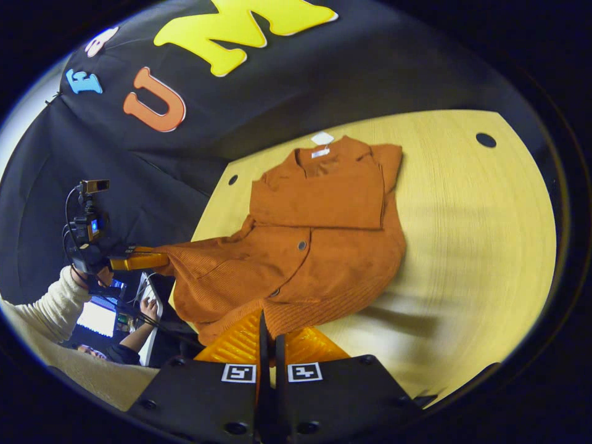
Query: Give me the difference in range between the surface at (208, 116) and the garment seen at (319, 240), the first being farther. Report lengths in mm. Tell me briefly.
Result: The gap is 123 mm.
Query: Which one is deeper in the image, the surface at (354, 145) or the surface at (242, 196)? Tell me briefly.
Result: The surface at (242, 196) is the more distant one.
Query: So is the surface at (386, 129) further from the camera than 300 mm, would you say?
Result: Yes
